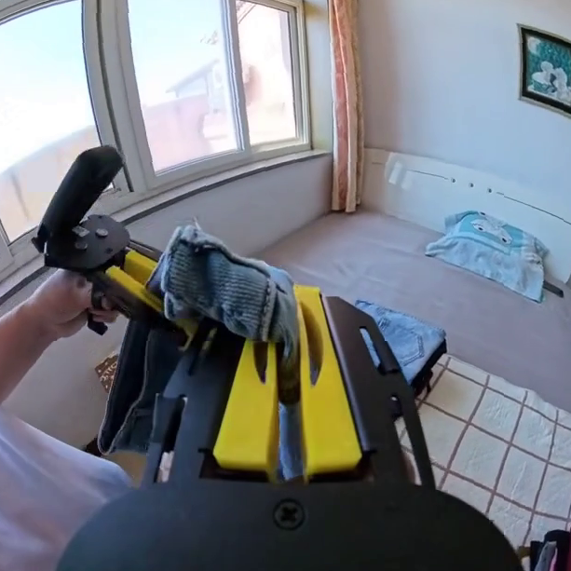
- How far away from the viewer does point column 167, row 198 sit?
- 1205 mm or so.
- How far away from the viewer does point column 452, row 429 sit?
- 703 mm or so.
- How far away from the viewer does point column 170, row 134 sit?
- 1373 mm or so.
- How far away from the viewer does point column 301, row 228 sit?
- 2026 mm or so.
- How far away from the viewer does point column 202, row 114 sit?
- 1481 mm or so.
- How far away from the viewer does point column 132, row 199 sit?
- 1225 mm or so.
